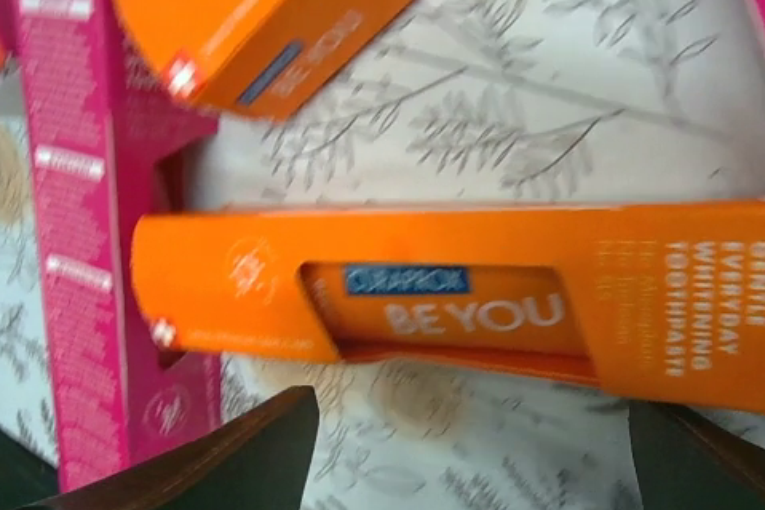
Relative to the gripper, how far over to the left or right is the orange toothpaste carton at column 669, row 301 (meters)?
0.035m to the right.
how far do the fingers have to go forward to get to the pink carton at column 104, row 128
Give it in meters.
0.053m.
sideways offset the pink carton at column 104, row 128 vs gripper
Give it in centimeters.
9.1cm to the left.
